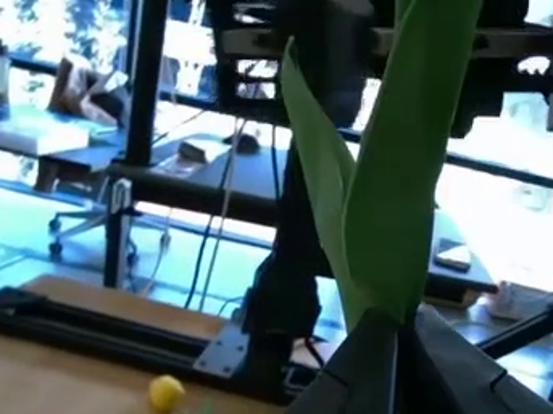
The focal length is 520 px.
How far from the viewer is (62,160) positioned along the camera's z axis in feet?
6.45

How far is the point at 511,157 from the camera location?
10.338 ft

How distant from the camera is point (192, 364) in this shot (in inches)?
26.22

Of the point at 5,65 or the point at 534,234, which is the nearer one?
the point at 5,65

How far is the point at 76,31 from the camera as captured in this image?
341.4cm

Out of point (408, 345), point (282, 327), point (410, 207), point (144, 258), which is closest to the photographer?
point (408, 345)

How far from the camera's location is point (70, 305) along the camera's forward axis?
2.517 feet

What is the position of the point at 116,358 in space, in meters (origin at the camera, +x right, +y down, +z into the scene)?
(-0.199, 0.192, 0.681)

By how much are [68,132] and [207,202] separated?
135.3 centimetres

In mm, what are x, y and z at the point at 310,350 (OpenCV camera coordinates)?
(44, 184, 660)

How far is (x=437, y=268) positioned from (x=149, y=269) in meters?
2.04

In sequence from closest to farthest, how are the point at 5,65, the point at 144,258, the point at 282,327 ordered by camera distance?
the point at 282,327, the point at 5,65, the point at 144,258

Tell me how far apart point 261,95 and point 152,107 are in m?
0.86

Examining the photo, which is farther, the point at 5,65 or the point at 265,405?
the point at 5,65

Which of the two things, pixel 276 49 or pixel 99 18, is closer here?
pixel 276 49

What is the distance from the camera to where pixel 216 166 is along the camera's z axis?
3.761ft

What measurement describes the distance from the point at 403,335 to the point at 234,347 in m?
0.65

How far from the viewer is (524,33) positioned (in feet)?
0.60

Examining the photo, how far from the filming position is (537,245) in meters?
3.17

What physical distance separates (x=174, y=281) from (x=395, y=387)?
2773 millimetres

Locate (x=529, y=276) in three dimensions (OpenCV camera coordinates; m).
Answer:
(1.659, 0.452, 3.213)

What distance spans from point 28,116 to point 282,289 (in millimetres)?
1922

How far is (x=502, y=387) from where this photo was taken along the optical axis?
6.5cm
